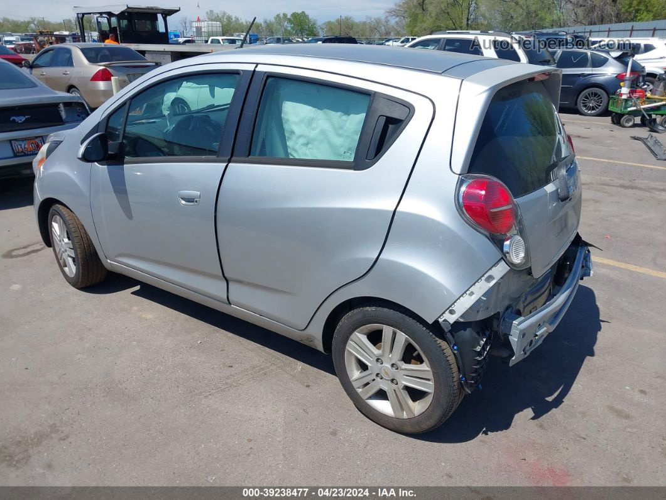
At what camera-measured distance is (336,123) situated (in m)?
2.87

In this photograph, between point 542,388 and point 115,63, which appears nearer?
point 542,388

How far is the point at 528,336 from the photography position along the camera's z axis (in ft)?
8.68

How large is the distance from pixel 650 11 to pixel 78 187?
47517 mm

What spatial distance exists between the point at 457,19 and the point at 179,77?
155 ft

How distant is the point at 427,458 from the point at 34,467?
1933mm

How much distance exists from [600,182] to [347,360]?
246 inches

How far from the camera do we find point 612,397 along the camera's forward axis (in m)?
3.24

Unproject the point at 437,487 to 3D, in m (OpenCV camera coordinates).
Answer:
(0.49, 1.12, 2.61)

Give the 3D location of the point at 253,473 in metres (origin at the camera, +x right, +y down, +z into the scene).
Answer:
(-0.38, 1.08, 2.67)

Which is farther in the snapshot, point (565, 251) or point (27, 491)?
point (565, 251)

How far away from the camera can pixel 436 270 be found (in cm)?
248

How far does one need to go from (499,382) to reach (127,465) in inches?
84.6

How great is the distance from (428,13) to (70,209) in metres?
48.4

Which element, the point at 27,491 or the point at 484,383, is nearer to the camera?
the point at 27,491

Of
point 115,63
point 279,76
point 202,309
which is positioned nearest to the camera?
point 279,76

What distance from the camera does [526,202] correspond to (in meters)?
2.64

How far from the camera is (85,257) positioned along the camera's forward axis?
13.9ft

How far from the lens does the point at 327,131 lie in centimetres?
290

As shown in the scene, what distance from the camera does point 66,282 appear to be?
4656mm

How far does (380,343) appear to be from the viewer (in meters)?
2.87

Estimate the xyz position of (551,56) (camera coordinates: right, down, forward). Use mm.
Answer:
(5694, -5046, 14438)

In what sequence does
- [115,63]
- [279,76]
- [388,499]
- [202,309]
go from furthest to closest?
1. [115,63]
2. [202,309]
3. [279,76]
4. [388,499]
